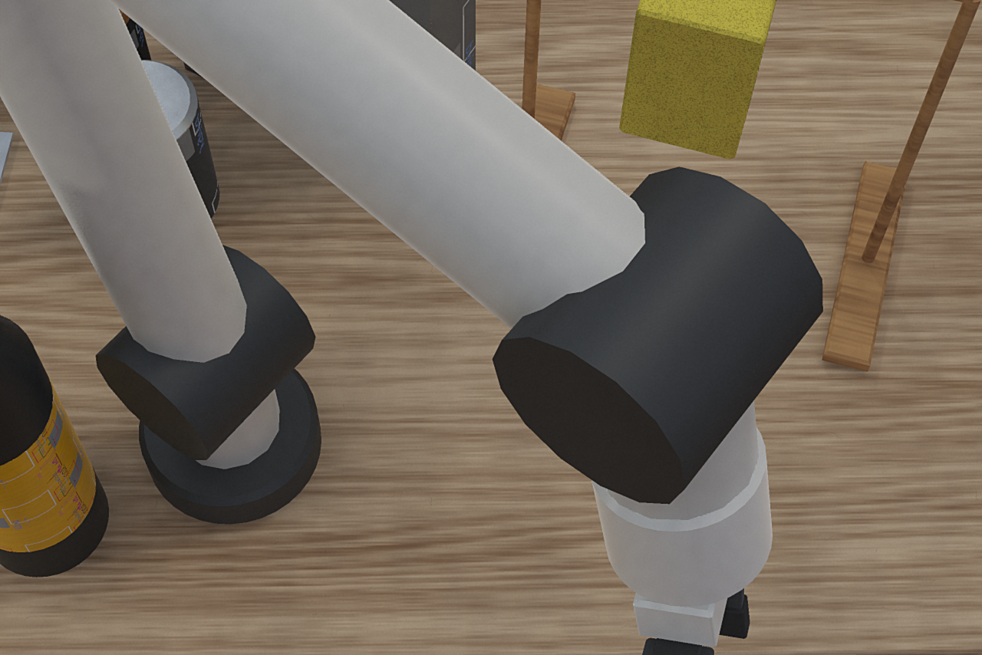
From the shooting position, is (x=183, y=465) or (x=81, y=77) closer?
(x=81, y=77)

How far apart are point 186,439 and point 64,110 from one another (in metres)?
0.237

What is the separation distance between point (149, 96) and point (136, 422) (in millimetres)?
326

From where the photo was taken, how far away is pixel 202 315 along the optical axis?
2.684ft

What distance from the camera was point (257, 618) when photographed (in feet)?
3.067

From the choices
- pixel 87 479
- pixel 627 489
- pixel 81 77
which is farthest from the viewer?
pixel 87 479

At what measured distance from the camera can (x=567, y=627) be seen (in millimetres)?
934

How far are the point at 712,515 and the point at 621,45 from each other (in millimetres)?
622

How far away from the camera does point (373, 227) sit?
1.074 metres

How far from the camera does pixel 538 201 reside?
0.540 m

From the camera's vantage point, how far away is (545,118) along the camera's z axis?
1.107m

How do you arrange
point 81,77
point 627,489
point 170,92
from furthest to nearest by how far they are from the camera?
point 170,92 > point 81,77 > point 627,489

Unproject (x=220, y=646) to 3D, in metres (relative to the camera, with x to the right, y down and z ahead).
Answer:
(-0.159, 0.187, 0.926)

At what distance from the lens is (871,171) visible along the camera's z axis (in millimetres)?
1088

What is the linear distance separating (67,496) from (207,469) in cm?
8.9

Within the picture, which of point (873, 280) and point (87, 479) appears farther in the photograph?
point (873, 280)

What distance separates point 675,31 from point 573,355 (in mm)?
386

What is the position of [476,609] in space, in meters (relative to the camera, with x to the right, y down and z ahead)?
(-0.008, 0.168, 0.939)

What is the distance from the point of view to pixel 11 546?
90.4cm

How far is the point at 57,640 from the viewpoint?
0.927 meters

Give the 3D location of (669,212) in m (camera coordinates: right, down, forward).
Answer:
(0.062, -0.040, 0.553)

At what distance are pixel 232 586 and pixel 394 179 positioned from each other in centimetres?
46.6

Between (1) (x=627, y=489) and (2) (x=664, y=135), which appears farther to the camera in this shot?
(2) (x=664, y=135)
